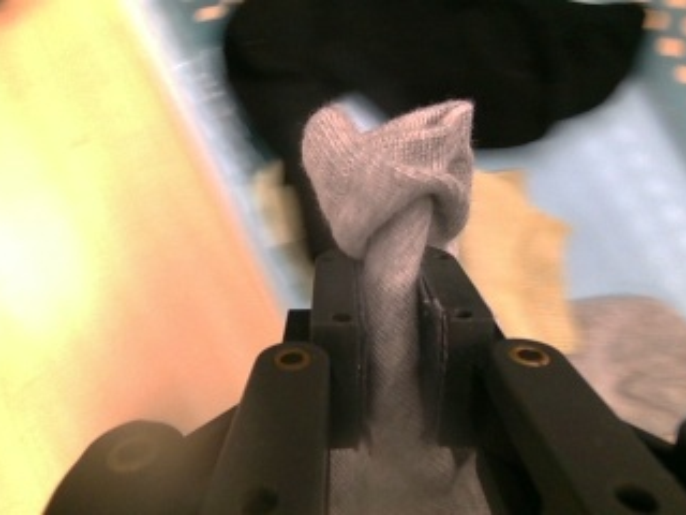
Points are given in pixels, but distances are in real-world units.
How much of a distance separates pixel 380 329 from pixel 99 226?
0.675ft

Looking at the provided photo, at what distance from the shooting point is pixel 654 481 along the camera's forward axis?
48 millimetres

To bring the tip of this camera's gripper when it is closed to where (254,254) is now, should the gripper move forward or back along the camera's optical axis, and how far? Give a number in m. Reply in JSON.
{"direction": "forward", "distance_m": 0.125}

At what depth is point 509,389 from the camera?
0.064 meters

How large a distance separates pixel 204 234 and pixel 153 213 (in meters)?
0.030

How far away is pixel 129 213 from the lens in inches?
9.52

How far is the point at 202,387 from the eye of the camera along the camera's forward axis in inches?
9.24

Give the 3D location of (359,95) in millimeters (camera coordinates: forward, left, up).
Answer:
(231, -8, 80)

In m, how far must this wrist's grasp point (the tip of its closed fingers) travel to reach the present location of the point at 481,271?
0.129

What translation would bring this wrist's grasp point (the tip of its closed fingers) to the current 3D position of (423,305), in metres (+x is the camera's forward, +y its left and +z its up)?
(-0.025, -0.007, -0.003)

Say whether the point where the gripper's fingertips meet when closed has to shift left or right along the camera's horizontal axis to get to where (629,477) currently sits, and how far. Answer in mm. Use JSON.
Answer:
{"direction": "right", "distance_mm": 21}

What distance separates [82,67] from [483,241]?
23.1cm

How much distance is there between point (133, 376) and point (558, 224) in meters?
0.227

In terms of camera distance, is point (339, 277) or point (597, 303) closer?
point (339, 277)

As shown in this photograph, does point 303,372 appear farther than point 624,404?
No

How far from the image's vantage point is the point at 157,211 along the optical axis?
24.1 centimetres

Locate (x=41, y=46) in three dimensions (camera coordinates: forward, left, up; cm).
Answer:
(25.2, 16.5, 11.6)

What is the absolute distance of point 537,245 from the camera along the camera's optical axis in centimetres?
23.0

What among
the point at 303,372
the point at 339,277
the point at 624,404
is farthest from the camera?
the point at 624,404

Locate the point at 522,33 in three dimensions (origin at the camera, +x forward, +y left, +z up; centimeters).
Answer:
(23.1, -8.9, 11.2)

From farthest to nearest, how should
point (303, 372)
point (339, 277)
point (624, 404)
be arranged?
point (624, 404) → point (339, 277) → point (303, 372)

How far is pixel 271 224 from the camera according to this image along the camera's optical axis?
0.778ft

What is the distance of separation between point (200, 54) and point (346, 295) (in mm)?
209

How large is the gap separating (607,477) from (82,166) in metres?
0.267

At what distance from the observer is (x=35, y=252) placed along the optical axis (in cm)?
24.3

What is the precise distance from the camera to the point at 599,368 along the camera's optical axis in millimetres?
223
